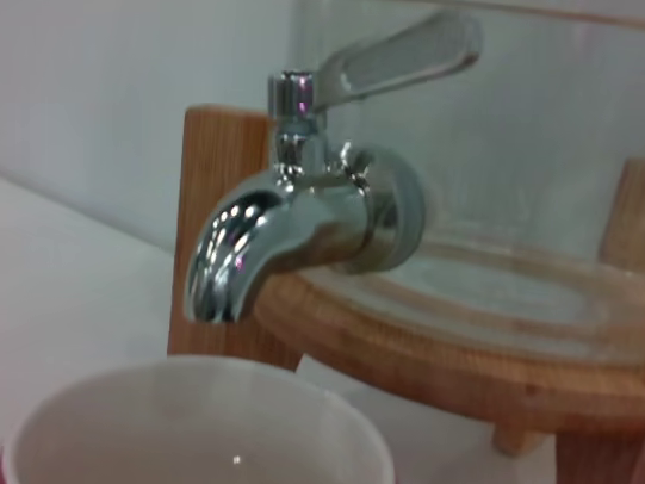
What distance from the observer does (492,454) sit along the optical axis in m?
0.333

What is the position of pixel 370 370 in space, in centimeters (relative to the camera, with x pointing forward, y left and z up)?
(18.0, -1.2, -3.2)

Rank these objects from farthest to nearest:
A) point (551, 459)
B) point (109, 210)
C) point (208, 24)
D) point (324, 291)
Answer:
point (109, 210) → point (208, 24) → point (551, 459) → point (324, 291)

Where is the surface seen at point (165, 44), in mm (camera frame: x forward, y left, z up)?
(502, 109, 137)

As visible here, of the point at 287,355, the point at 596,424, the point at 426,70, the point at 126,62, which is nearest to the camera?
the point at 426,70

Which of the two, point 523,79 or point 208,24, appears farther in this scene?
point 208,24

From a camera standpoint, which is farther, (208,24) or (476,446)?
(208,24)

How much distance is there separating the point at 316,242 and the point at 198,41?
0.355 meters

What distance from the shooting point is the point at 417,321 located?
18.3cm

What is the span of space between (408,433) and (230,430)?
177 mm

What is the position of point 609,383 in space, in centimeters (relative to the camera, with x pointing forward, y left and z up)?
(17.3, -6.8, -3.3)

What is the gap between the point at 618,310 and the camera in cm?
17.8

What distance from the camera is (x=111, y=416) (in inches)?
7.02

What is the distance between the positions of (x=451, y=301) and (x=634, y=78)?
0.069 m

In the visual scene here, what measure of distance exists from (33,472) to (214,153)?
0.410 ft

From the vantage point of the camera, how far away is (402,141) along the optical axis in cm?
17.7

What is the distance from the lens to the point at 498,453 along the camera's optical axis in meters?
0.334

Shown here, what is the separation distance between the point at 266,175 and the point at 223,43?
32.8 cm

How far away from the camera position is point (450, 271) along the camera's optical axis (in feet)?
0.599

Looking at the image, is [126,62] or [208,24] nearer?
[208,24]

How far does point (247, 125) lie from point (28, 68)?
441 mm

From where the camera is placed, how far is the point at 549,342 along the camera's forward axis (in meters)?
0.177

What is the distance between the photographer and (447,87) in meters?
0.175
